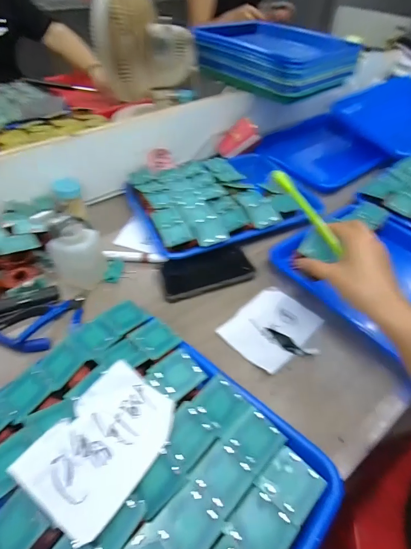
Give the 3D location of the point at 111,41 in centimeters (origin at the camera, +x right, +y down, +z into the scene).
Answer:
(-19.0, -47.1, 66.3)

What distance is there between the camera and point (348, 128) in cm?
90.9

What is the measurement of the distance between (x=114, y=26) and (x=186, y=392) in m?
0.747

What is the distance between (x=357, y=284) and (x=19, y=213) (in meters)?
0.515

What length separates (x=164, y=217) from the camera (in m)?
0.543

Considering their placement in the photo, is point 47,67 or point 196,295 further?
point 47,67

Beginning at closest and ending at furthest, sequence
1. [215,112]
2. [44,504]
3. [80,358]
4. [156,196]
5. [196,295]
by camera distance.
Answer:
[44,504] → [80,358] → [196,295] → [156,196] → [215,112]

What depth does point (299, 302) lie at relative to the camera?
0.494m

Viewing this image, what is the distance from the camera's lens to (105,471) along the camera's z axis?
0.948 ft

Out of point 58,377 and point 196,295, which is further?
point 196,295

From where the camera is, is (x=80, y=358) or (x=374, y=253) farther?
(x=80, y=358)

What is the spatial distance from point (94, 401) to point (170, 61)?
72.3 cm

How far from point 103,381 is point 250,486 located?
17.2 cm

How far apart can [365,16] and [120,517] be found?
2334 mm

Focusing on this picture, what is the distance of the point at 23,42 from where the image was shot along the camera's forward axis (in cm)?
109.0

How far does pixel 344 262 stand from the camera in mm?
342

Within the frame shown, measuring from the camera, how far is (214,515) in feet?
0.900

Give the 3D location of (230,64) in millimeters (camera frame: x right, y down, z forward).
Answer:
(57, -474, 740)

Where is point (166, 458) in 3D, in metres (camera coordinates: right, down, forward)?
(-0.036, 0.169, 0.301)

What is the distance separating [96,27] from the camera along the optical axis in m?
0.652

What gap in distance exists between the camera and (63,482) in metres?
0.278

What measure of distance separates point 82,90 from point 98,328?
90.6cm

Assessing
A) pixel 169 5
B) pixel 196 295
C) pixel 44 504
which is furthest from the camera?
pixel 169 5
